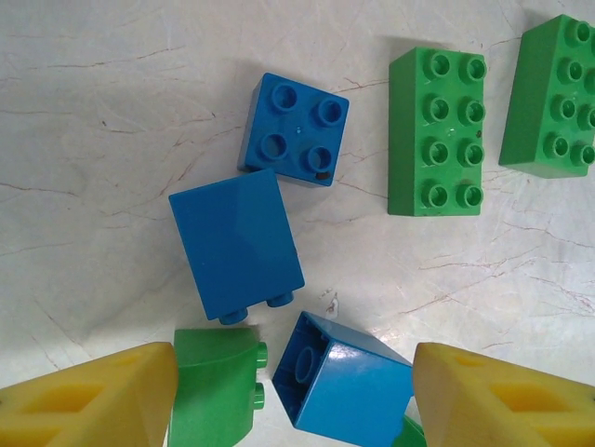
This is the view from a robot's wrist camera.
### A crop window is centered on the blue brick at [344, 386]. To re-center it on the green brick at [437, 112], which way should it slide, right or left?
Right

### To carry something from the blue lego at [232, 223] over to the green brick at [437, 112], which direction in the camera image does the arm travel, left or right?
Right

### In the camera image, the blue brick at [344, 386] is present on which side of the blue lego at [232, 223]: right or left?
Right

